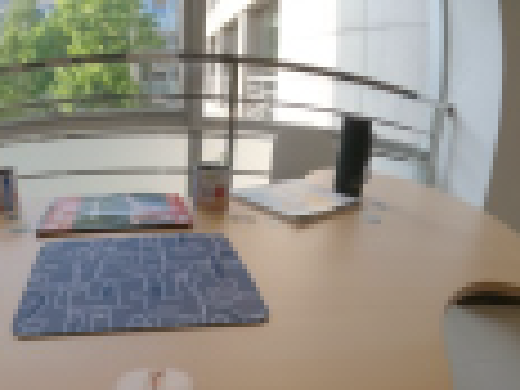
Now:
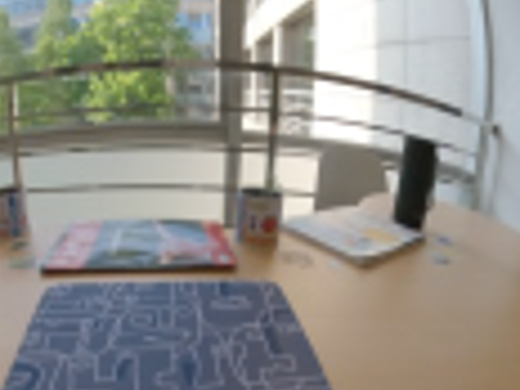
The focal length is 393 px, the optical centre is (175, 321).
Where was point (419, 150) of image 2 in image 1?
[354, 126]
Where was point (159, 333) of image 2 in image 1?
[133, 269]
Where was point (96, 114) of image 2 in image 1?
[63, 104]
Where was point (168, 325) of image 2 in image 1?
[139, 263]
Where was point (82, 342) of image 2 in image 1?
[75, 277]
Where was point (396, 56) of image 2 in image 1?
[356, 42]
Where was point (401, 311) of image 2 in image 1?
[327, 253]
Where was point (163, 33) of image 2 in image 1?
[128, 20]
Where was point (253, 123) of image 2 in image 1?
[216, 108]
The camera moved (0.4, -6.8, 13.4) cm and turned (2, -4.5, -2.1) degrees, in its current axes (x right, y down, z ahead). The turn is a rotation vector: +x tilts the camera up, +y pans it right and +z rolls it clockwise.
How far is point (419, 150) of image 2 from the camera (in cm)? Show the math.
Match in image 1: (354, 126)
Lens distortion: too large to triangulate
Depth by eye ≈ 66.1 cm
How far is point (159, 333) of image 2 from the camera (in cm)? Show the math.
Match in image 1: (133, 269)
Lens distortion: small
Without the rotation = (133, 269) rotated by (-2, 4.5, 2.1) degrees = (166, 282)
Disparity in y = 282 - 333 = -51 px
Pixels from centre = 282 - 321 = -39 px
Depth = (focal length · move down - pixels from centre · move ahead) / disparity = (393 · (-6.8) - (-39) · 13.4) / (-51) = (-2672.4 - (-522.6)) / (-51) = -2149.8 / (-51) = 42.2 cm
